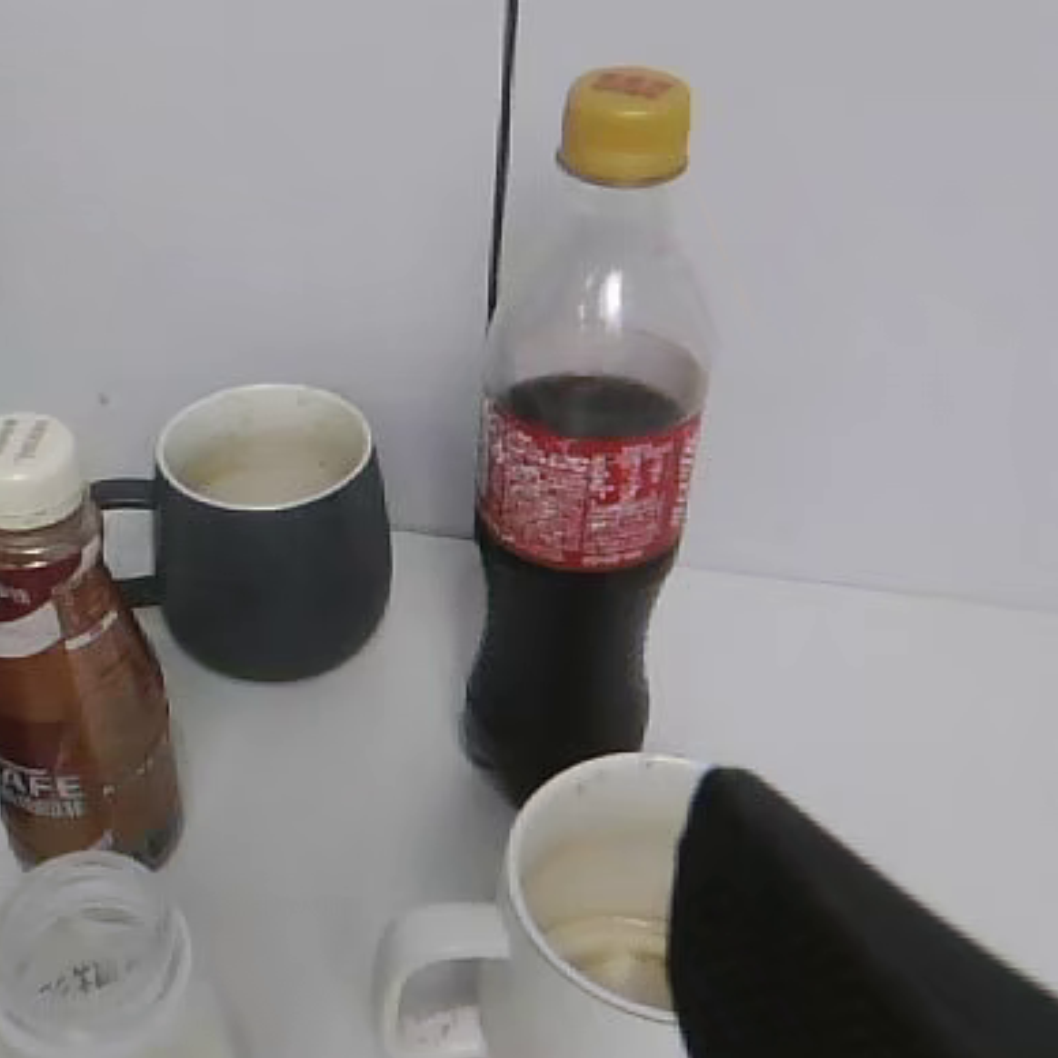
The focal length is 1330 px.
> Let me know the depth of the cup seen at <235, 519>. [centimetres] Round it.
That's 44cm.
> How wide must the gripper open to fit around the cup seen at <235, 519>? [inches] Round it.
Approximately 3in.
